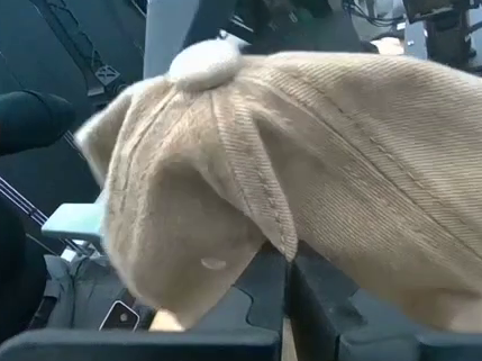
distance camera to the tan hat at (376,156) (centimetres):
10.2
the top button width, estimated (centimetres):
2.2
